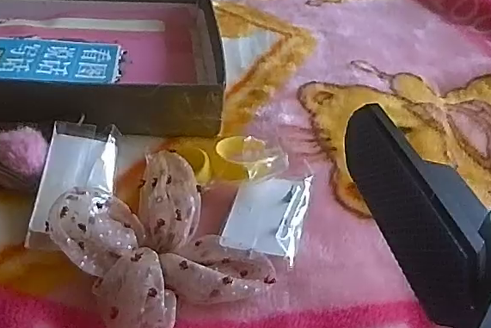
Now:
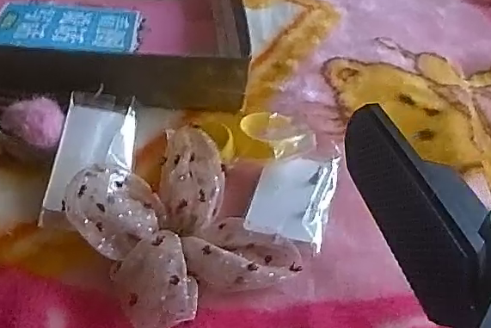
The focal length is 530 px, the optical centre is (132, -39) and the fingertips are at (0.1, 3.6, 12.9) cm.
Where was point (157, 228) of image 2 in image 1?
[136, 245]
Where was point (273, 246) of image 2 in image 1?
[248, 261]
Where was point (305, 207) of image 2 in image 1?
[279, 224]
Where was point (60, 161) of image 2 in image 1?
[44, 187]
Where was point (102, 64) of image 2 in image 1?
[84, 95]
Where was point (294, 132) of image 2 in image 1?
[268, 154]
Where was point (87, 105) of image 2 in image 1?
[69, 134]
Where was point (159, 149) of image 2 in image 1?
[138, 173]
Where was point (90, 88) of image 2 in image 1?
[72, 117]
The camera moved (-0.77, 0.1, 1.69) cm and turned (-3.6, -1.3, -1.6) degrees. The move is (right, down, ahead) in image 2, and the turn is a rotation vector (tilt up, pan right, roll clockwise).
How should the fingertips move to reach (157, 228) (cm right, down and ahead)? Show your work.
Match in image 1: (136, 245)
Lens distortion: too large to triangulate
Depth ≈ 22.1 cm
Right of the camera ≈ 1.1 cm
Down from the camera ≈ 12.2 cm
Offset = (right, down, depth) - fingertips = (1.1, 12.2, 22.1) - (0.1, 3.6, 12.9) = (1.0, 8.6, 9.2) cm
Between the fingers? no
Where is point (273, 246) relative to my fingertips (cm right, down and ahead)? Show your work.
Match in image 1: (248, 261)
Lens distortion: too large to triangulate
Depth ≈ 21.2 cm
Right of the camera ≈ 6.5 cm
Down from the camera ≈ 13.1 cm
Offset = (right, down, depth) - fingertips = (6.5, 13.1, 21.2) - (0.1, 3.6, 12.9) = (6.4, 9.5, 8.3) cm
Between the fingers? no
